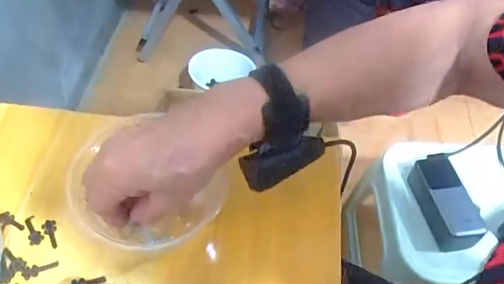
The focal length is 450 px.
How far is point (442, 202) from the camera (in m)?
0.633
